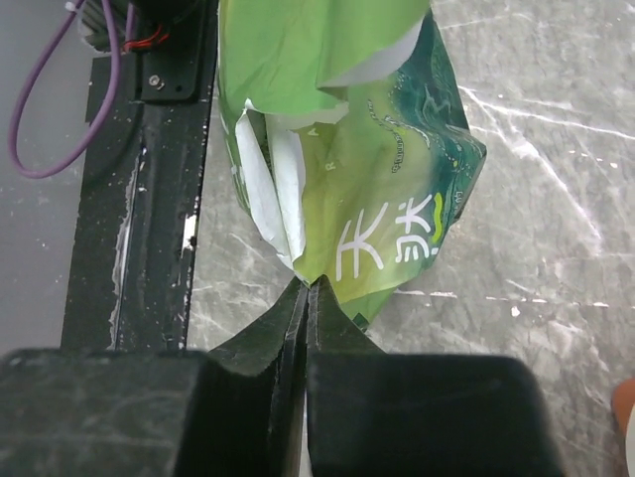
### which one closer to camera, the point at [234, 281] or the point at [356, 281]? Return JSON.
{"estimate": "point at [356, 281]"}

### which one closer to camera, the point at [308, 250] or the point at [129, 128]? Return JSON.
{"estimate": "point at [308, 250]"}

### which one closer to camera, the point at [448, 252] or the point at [341, 165]? Return JSON.
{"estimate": "point at [341, 165]"}

